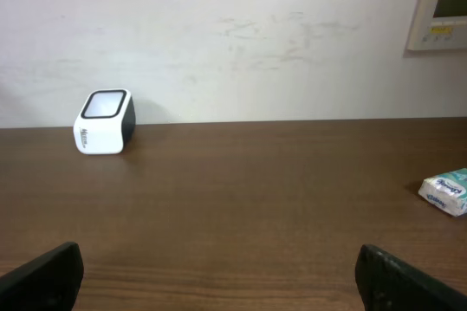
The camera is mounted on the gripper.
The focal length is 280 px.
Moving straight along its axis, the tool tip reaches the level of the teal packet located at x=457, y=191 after 22 cm.
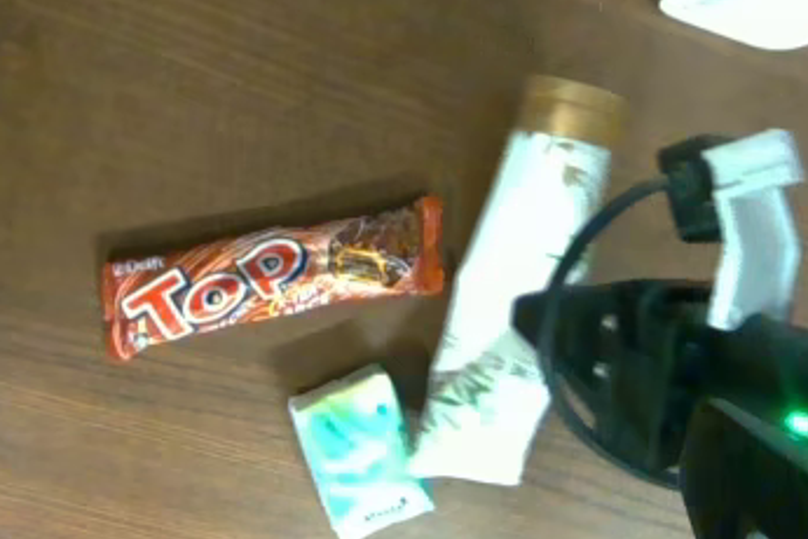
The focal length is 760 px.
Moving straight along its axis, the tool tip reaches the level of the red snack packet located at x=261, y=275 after 25 cm.
